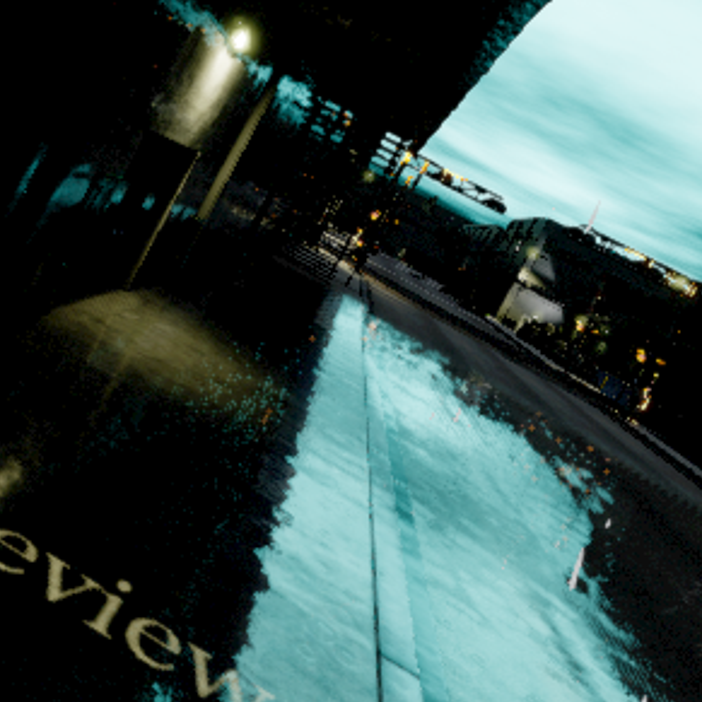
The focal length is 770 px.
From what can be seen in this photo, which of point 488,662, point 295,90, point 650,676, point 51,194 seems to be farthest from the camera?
point 295,90

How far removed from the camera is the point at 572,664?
8827 millimetres

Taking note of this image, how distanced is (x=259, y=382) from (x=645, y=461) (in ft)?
82.1

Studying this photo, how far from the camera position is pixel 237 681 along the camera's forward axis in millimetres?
4801

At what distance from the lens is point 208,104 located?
1012cm

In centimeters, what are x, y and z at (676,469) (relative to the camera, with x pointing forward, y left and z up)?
(3656, -1354, -447)

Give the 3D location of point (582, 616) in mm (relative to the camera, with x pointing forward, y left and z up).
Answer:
(10437, -2642, -2967)

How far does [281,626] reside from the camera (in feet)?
18.4

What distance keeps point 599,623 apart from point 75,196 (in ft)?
26.1

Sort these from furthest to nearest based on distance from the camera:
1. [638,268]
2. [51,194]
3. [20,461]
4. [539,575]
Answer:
[638,268]
[539,575]
[20,461]
[51,194]

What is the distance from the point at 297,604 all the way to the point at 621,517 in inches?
539

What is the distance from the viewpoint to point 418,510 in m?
10.7

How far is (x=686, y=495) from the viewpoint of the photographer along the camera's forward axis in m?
29.0

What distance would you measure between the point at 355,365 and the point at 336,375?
2042 mm

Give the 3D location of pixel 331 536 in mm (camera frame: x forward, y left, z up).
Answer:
(7474, 232, -1573)

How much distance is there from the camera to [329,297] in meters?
25.5

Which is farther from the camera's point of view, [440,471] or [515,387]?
[515,387]

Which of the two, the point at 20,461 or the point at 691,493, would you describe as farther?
the point at 691,493

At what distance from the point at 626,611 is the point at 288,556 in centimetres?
673

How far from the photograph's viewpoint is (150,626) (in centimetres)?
476

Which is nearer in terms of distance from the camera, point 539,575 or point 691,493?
point 539,575

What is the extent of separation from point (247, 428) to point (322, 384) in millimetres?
4164

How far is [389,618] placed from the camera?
260 inches
